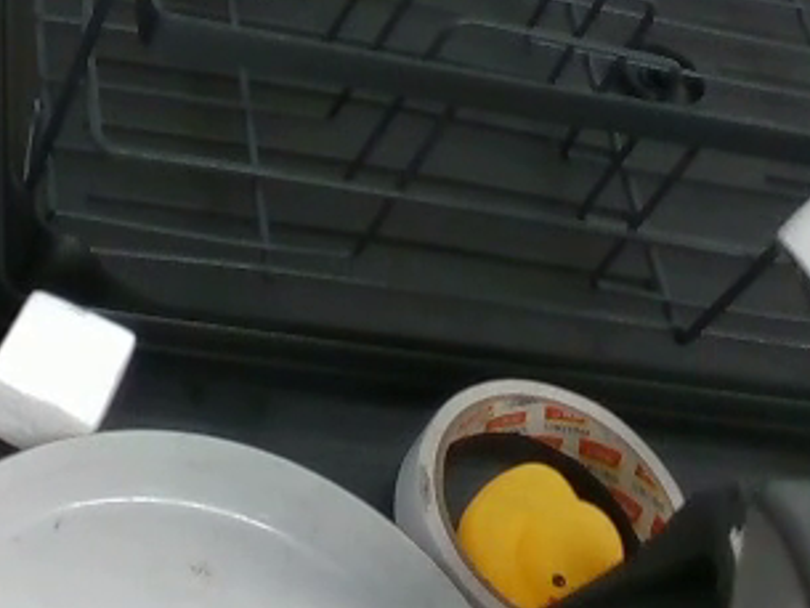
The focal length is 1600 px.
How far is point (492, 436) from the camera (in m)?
0.528
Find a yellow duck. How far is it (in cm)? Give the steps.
Pixel: (543, 505)
Opposite edges: (477, 573), (587, 499)
Apparent size = sqrt((587 - 477)^2 + (573 - 499)^2) = 133 px
True size ≈ 4.1 cm
Distance = focal length * true size / apparent size = 1600 * 4.1 / 133 = 49.3 cm
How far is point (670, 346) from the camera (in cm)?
56.6
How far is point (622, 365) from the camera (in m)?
0.548
